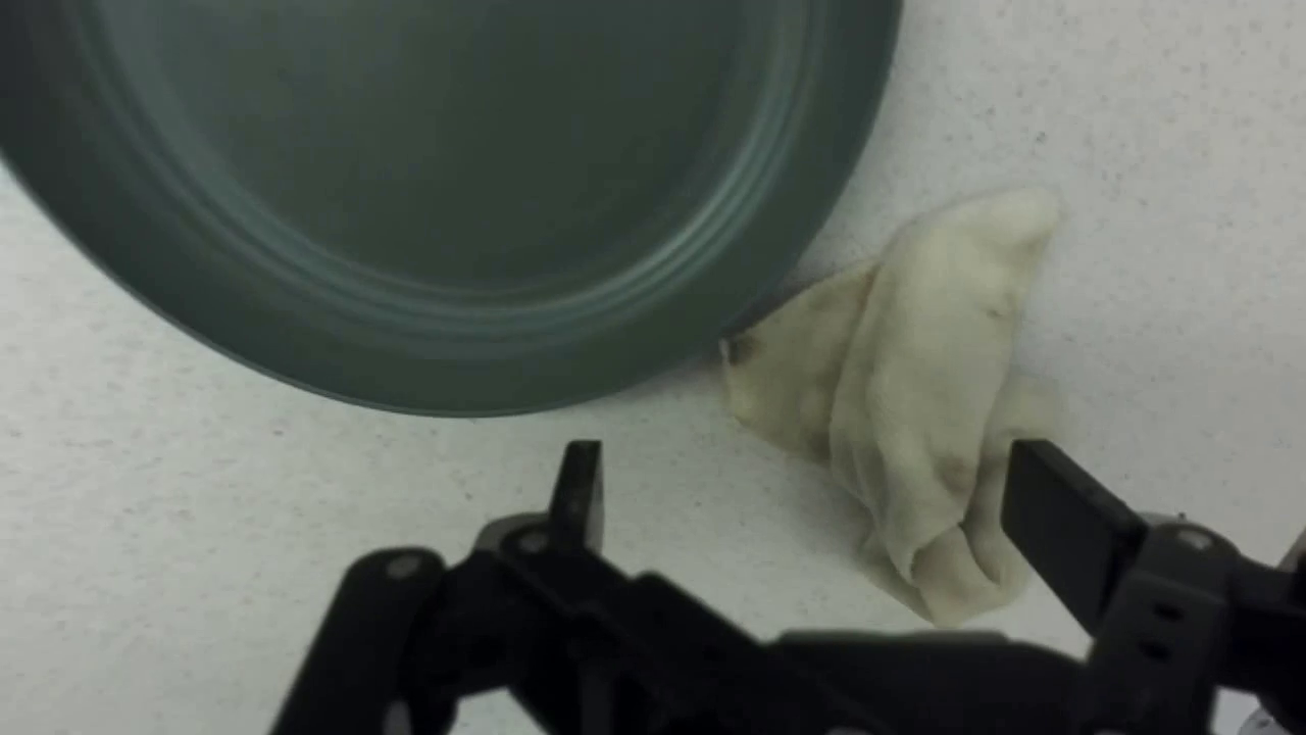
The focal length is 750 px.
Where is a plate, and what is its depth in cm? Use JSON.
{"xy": [460, 202], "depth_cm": 24.9}
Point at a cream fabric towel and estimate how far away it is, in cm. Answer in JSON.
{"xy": [872, 386], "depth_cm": 28.8}
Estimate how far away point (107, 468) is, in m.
0.277
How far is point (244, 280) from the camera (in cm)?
23.6
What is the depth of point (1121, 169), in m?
0.287
